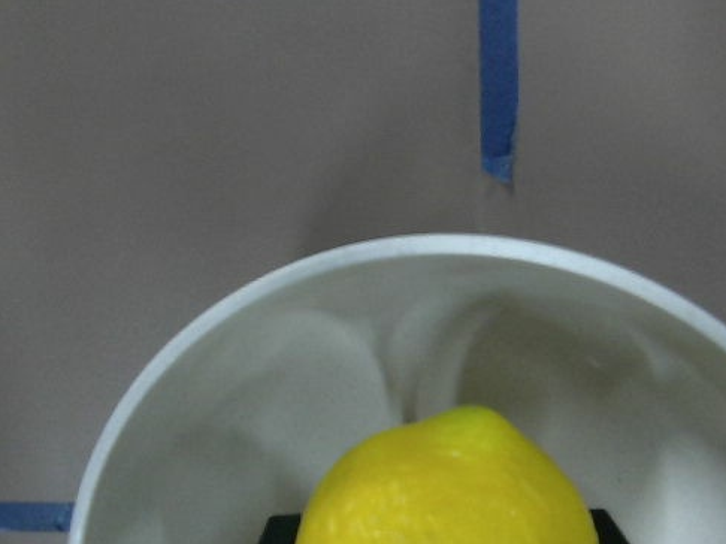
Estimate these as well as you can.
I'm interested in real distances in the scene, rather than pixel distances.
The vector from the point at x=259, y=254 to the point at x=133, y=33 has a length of 70 mm.
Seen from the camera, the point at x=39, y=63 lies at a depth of 203 mm.
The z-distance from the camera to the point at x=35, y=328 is 213 mm.
